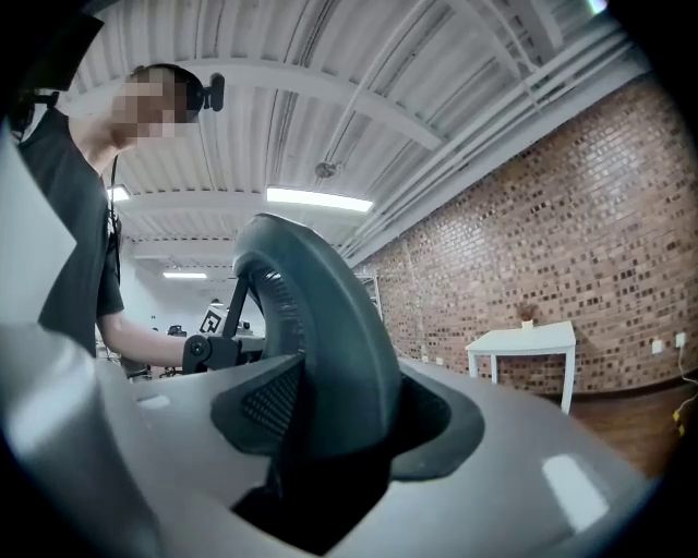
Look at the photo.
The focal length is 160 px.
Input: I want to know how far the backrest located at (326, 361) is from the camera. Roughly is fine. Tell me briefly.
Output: Somewhere near 8 cm.
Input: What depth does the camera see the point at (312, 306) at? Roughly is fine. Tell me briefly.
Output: It's roughly 9 cm from the lens.
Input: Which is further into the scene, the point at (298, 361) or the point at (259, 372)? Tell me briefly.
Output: Probably the point at (298, 361).
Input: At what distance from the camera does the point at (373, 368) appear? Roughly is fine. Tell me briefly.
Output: That's 7 cm.
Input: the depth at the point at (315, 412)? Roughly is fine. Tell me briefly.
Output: It's roughly 8 cm from the lens.
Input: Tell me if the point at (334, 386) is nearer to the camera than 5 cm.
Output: No
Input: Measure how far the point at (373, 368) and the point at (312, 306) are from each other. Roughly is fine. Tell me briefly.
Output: Somewhere around 4 cm.
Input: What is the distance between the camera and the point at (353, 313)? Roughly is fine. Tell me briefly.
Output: Around 8 cm.
